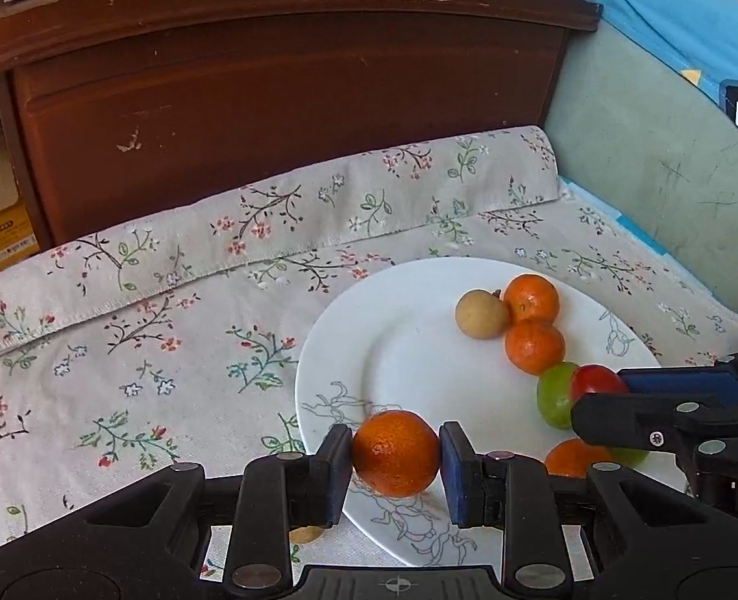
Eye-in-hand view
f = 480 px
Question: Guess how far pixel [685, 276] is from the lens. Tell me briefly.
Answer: In this image, the depth of pixel [685, 276] is roughly 0.353 meters.

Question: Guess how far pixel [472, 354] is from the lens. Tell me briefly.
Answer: In this image, the depth of pixel [472, 354] is roughly 0.256 meters.

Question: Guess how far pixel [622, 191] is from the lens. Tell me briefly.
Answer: In this image, the depth of pixel [622, 191] is roughly 0.407 meters.

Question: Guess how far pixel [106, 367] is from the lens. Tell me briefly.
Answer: In this image, the depth of pixel [106, 367] is roughly 0.232 meters.

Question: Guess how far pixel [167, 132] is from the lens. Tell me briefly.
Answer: In this image, the depth of pixel [167, 132] is roughly 0.261 meters.

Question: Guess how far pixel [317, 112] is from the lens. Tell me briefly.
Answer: In this image, the depth of pixel [317, 112] is roughly 0.308 meters.

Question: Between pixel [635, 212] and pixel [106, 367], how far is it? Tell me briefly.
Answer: The Euclidean distance from pixel [106, 367] to pixel [635, 212] measures 0.442 meters.

